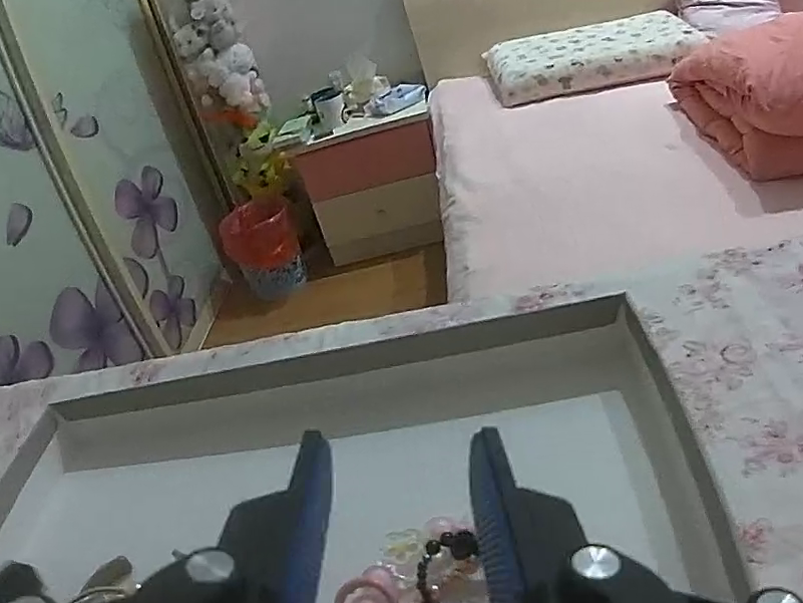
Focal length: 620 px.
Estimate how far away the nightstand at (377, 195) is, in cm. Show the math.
Actual size ≈ 46.6 cm
Edges: (356, 117), (393, 252)
Apparent size = √((393 - 356)² + (252 - 117)²) = 140 px
Depth = focal length · actual size / apparent size = 620 · 46.6 / 140 = 206.4 cm
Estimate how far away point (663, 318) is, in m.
0.298
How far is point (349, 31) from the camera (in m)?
2.031
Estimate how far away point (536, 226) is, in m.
1.068
